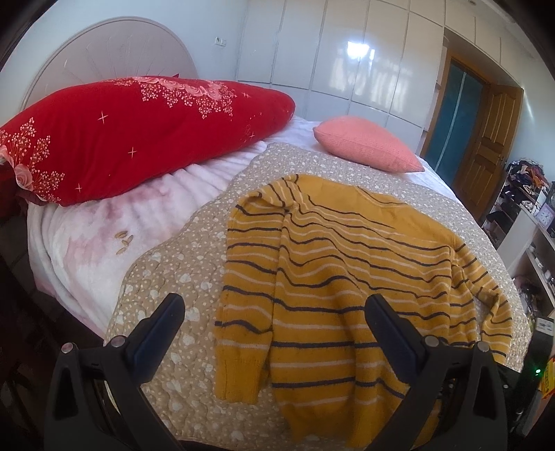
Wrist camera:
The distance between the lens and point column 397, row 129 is 174.3 cm.
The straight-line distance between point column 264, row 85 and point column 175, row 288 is 229.5 cm.
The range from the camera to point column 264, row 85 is 186.4 cm.
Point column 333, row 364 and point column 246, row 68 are 248.5 cm apart.
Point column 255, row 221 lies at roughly 31.8 cm from the camera.
